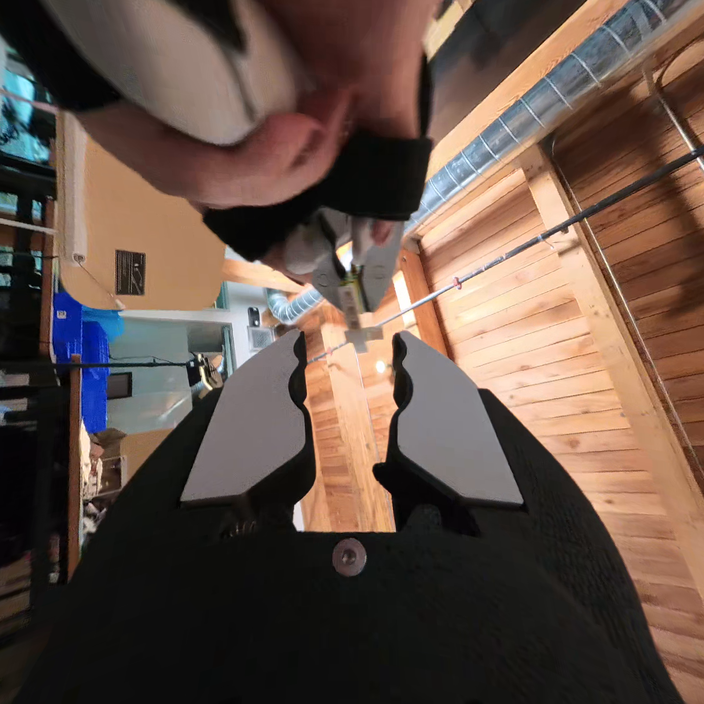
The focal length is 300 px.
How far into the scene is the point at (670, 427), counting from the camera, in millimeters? 1668 millimeters
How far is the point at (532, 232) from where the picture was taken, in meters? 2.28 meters
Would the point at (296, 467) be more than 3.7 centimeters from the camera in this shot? Yes
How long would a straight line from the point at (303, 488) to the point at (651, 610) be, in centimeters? 295 centimeters
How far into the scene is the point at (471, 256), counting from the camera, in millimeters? 2648 millimeters
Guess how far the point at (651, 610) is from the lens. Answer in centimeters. 180 centimeters
